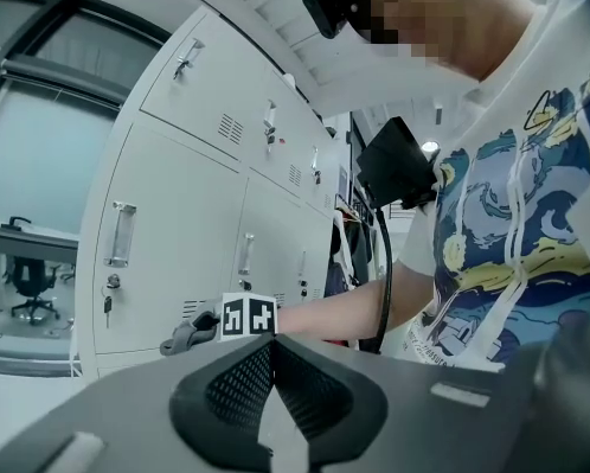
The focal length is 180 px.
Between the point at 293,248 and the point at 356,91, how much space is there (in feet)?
5.134

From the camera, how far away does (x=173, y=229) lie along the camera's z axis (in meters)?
0.294

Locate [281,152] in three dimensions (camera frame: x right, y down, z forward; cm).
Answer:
(-3.9, -26.8, 54.3)

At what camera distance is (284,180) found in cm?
56.0

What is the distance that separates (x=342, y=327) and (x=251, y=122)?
0.542 meters

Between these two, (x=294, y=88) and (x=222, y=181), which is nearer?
(x=222, y=181)

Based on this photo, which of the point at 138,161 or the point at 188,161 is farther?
the point at 188,161

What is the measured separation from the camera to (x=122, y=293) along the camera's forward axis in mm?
214

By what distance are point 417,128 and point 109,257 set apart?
14.440 ft

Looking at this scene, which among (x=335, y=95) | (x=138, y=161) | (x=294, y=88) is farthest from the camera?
(x=335, y=95)

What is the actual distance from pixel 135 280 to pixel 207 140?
321 mm

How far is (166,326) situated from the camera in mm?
273

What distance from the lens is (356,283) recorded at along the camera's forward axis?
138.0cm

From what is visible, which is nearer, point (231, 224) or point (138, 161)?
point (138, 161)

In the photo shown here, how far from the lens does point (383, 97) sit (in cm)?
125.4

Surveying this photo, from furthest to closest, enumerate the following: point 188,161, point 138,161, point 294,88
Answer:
point 294,88 > point 188,161 > point 138,161

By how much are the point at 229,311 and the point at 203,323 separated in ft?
0.358

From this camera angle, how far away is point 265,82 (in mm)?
474

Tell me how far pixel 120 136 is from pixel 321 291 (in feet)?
2.781

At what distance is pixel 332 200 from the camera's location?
2.817 ft

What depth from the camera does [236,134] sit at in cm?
40.2

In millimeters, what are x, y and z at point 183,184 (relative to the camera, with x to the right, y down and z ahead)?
(-216, -106, 305)

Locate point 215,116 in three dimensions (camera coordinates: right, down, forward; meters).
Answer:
(-0.177, -0.282, 0.351)
